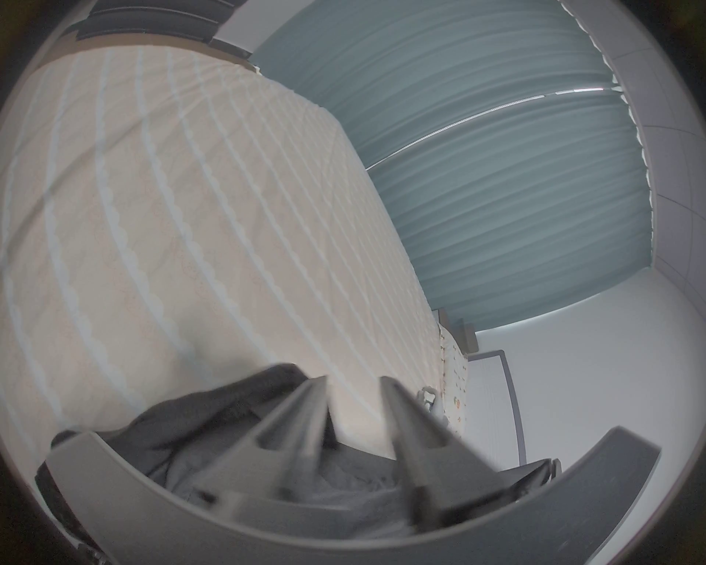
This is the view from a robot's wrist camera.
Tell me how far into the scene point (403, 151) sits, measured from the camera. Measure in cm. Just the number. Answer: 113.8
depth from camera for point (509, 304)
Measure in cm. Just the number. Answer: 138.2
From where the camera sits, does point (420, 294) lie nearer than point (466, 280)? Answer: Yes.
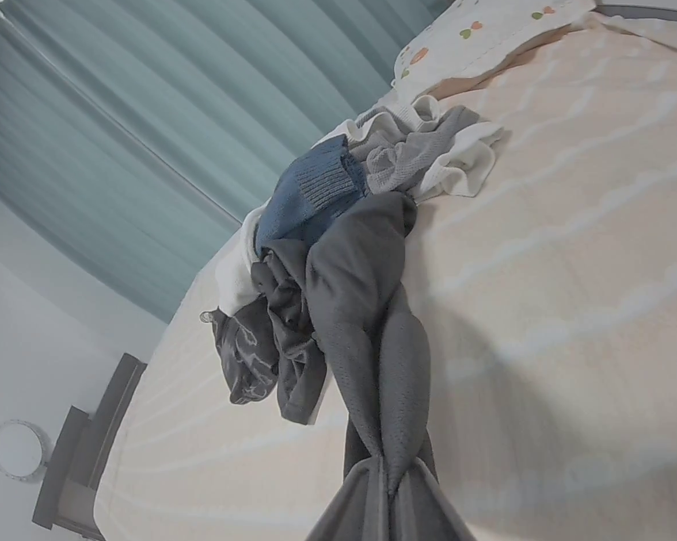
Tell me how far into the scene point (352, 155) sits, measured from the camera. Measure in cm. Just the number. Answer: 34.4
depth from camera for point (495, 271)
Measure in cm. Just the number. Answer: 19.4
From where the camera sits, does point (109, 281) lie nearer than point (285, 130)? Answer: No.
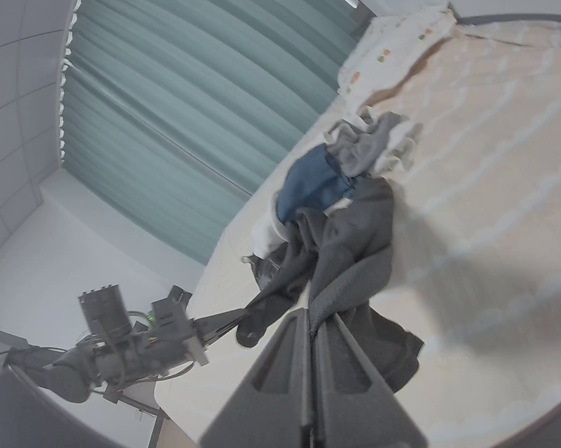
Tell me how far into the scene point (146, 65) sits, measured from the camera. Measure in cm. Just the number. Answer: 133.9
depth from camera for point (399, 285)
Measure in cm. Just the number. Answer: 22.6
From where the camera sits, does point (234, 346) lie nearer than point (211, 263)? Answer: Yes.
